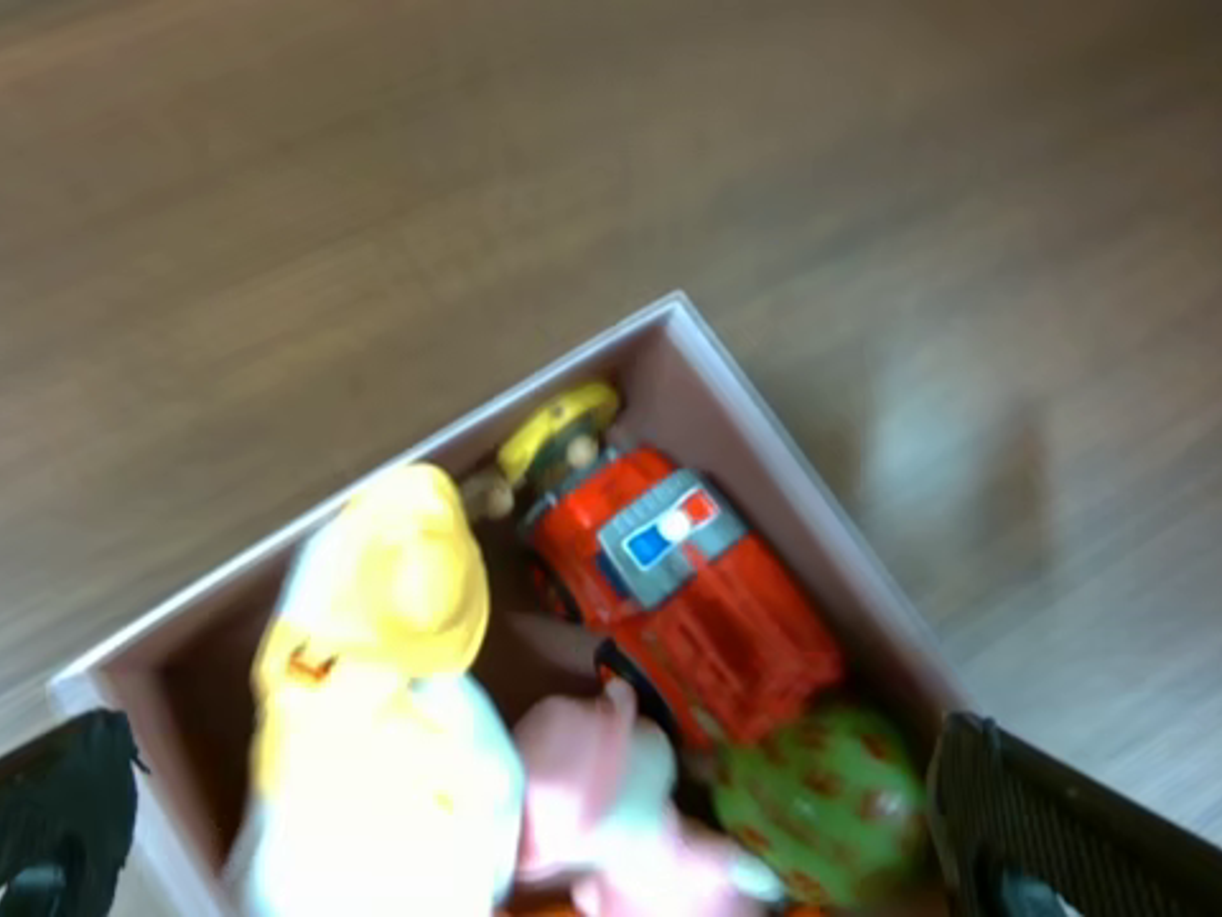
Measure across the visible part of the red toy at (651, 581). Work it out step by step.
True size ≈ 5.8 cm
Endpoints: (600, 633), (728, 505)
Size in pixels = sqrt((728 - 600)^2 + (633 - 505)^2) = 181 px
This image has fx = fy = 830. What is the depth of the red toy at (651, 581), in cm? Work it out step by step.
Depth = focal length * true size / size in pixels = 830 * 5.8 / 181 = 26.6 cm
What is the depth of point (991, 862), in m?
0.083
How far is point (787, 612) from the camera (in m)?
0.246
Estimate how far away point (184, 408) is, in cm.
30.4
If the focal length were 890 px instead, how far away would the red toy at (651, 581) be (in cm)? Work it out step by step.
Depth = focal length * true size / size in pixels = 890 * 5.8 / 181 = 28.5 cm
